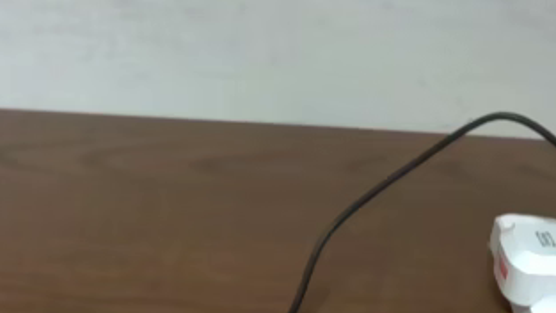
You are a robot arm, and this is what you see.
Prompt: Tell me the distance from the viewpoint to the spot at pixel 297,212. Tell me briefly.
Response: The spot at pixel 297,212 sits 462 millimetres from the camera.

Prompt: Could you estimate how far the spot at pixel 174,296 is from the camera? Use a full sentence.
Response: As far as I can tell, the spot at pixel 174,296 is 375 millimetres from the camera.

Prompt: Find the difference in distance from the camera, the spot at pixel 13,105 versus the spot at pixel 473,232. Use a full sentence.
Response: With the spot at pixel 473,232 set to zero depth, the spot at pixel 13,105 sits at 230 millimetres.

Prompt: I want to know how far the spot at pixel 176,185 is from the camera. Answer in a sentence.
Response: The camera's distance to the spot at pixel 176,185 comes out to 505 millimetres.

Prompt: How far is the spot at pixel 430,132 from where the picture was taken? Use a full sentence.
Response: Along the camera's viewing axis, the spot at pixel 430,132 is 615 millimetres out.

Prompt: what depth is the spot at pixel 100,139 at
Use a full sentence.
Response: Seen from the camera, the spot at pixel 100,139 lies at a depth of 592 millimetres.

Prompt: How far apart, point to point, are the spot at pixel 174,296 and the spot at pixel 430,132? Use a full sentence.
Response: The direct distance between the spot at pixel 174,296 and the spot at pixel 430,132 works out to 353 millimetres.

